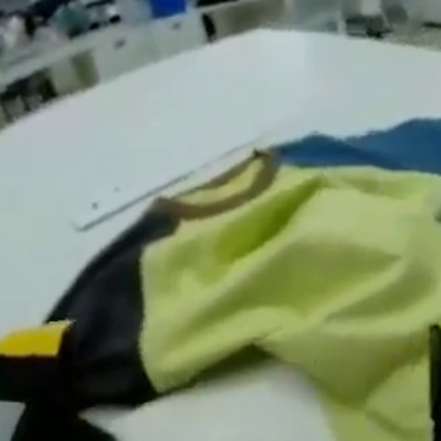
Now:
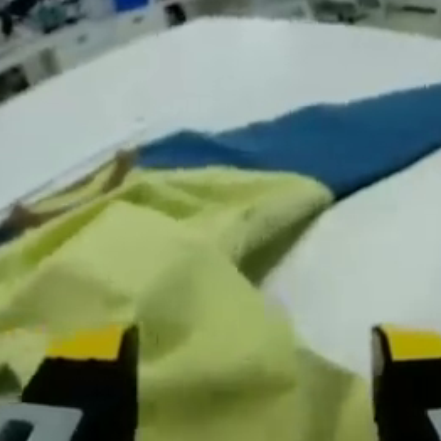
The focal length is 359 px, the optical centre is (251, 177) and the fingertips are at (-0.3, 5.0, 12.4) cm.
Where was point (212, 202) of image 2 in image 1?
[382, 195]
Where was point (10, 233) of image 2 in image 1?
[162, 224]
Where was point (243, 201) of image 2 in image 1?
[412, 193]
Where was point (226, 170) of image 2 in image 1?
[375, 169]
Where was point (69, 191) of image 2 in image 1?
[218, 184]
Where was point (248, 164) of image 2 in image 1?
[387, 164]
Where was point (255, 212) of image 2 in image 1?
[431, 202]
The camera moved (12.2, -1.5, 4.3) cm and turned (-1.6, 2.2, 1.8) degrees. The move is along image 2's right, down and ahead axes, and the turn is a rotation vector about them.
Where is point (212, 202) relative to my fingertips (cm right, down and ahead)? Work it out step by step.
Match in image 1: (382, 195)
Lens distortion: small
Without the rotation = (382, 195) rotated by (1.6, -2.2, -1.8) degrees = (367, 181)
Parallax in x = 367 - 212 = 155 px
Pixels from centre = 367 - 251 = 116 px
Depth = (focal length * move right - pixels from centre * move ahead) / parallax = (359 * 12.2 - 116 * 4.3) / 155 = (4379.8 - 498.8) / 155 = 3881 / 155 = 25.0 cm
Right of the camera = (x - centre x) * depth / focal length = (212 - 251) * 25.0 / 359 = -2.7 cm
Down from the camera = (y - centre y) * depth / focal length = (202 - 177) * 25.0 / 359 = 1.7 cm
Offset = (right, down, depth) - fingertips = (-2.7, 1.7, 25.0) - (-0.3, 5.0, 12.4) = (-2.4, -3.3, 12.6) cm
Would closing now pinch that exact spot? no
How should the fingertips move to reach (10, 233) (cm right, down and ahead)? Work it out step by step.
Match in image 1: (162, 224)
Lens distortion: too large to triangulate
Estimated depth ≈ 25.5 cm
Right of the camera ≈ -20.7 cm
Down from the camera ≈ 4.8 cm
Offset = (right, down, depth) - fingertips = (-20.7, 4.8, 25.5) - (-0.3, 5.0, 12.4) = (-20.4, -0.2, 13.1) cm
Would closing now pinch that exact spot? no
